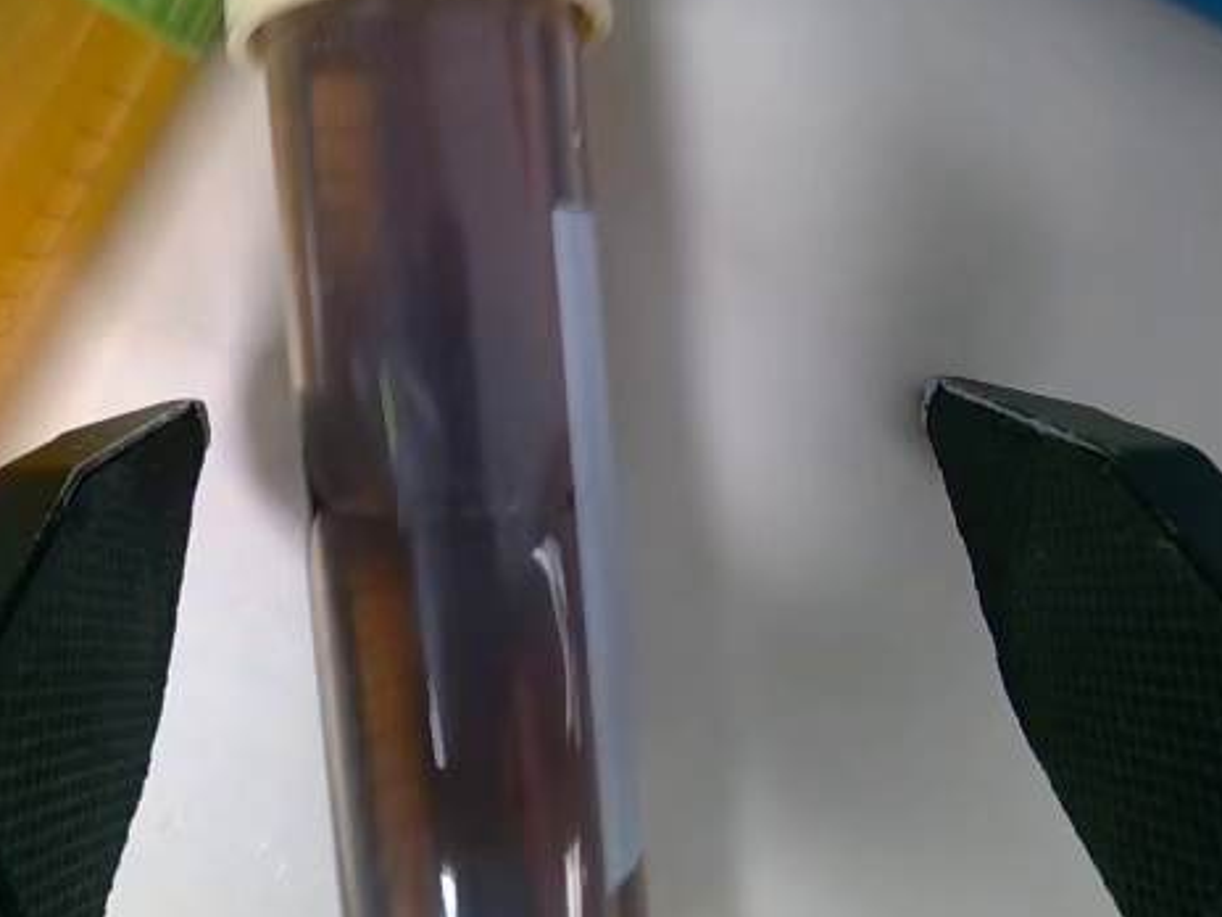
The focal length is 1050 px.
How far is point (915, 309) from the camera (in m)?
0.11
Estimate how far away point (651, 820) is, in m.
0.11
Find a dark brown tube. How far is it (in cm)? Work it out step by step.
Pixel: (443, 499)
Edges: (300, 412), (608, 400)
Apparent span = √((608 - 300)² + (412 - 400)²) = 308 px
Actual span ≈ 2.7 cm
Distance = focal length × actual span / apparent span = 1050 × 2.7 / 308 = 9.2 cm
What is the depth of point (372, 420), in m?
0.09
